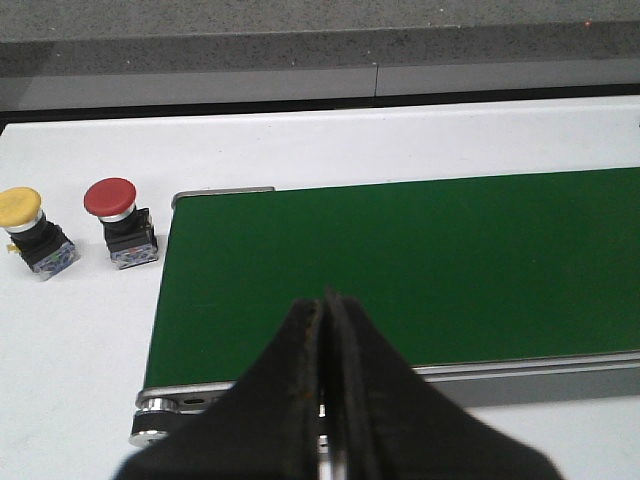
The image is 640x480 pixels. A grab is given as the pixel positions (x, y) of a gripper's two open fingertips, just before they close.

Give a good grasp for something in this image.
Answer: [[85, 237], [158, 205]]

